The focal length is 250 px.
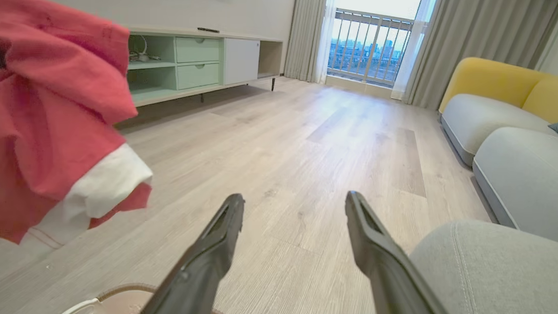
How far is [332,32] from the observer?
3.536 m

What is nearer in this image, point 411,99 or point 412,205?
point 412,205

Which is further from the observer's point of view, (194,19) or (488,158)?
(194,19)

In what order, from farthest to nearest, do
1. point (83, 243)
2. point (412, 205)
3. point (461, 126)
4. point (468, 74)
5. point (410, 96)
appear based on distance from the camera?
1. point (410, 96)
2. point (468, 74)
3. point (461, 126)
4. point (412, 205)
5. point (83, 243)

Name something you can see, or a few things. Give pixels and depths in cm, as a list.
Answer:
- metal railing (370, 45): 355.0 cm

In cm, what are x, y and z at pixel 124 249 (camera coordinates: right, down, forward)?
(-42.4, 25.4, 71.5)

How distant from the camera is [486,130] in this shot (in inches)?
56.52

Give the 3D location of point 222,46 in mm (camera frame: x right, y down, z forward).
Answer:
(-382, -743, 1745)

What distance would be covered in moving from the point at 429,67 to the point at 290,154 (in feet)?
9.485

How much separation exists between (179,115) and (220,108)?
35.6 centimetres

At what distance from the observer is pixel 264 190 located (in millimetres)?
1061

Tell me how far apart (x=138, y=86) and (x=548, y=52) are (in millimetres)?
4062

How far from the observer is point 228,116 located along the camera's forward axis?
6.068 feet

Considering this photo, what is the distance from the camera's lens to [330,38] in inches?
139.19

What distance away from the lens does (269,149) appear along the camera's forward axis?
142.7 cm

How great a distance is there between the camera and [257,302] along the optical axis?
0.619 m

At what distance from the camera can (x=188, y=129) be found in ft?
5.000

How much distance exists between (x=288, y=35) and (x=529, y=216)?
3.434 m
